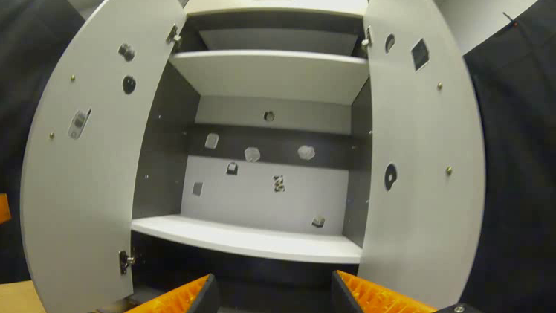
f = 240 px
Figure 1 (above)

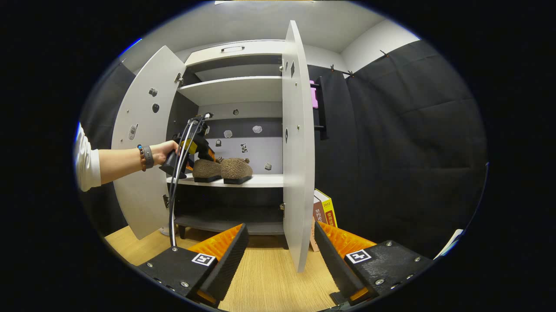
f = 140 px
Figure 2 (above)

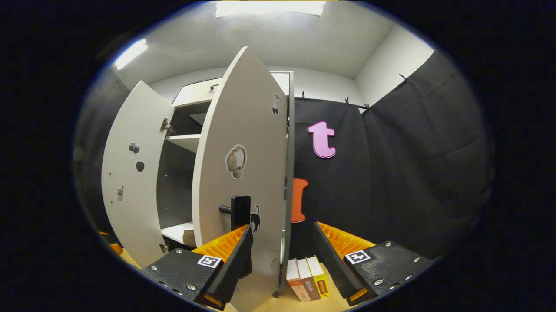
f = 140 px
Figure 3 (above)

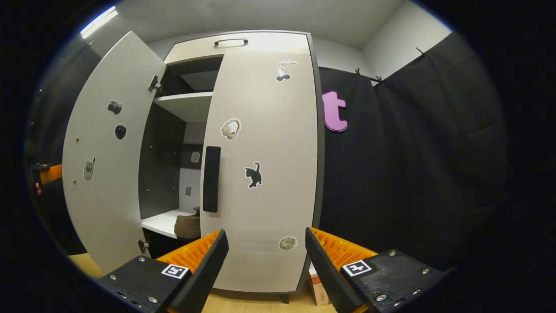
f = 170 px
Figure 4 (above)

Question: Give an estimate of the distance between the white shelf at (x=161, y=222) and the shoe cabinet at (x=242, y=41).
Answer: Estimated: 73.6 centimetres.

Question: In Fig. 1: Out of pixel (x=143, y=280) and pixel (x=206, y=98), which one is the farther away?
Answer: Pixel (x=206, y=98).

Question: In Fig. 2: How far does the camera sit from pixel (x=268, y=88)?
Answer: That's 53.6 centimetres.

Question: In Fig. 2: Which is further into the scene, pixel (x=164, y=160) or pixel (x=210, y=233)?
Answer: The farther one is pixel (x=210, y=233).

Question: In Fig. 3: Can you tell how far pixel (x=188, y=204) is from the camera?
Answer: Maybe 60.7 centimetres.

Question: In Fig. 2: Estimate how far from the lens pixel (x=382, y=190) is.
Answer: Close to 69.1 centimetres.

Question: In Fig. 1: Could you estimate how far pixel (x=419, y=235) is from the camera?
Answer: The camera is 20.9 centimetres from pixel (x=419, y=235).

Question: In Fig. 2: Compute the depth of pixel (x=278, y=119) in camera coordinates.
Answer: Pixel (x=278, y=119) sits about 74.1 centimetres away.

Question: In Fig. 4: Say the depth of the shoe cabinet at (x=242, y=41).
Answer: It's 39.6 centimetres away.

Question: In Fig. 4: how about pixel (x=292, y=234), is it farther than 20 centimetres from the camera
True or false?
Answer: True

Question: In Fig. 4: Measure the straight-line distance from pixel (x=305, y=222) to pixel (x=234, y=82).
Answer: Estimated: 41.5 centimetres.

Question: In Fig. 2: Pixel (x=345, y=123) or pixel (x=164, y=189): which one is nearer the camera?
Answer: Pixel (x=164, y=189), by the look of it.

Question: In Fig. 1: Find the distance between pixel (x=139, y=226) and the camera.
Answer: Looks like 41.7 centimetres.

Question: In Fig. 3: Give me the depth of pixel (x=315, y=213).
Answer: Estimated at 75.2 centimetres.

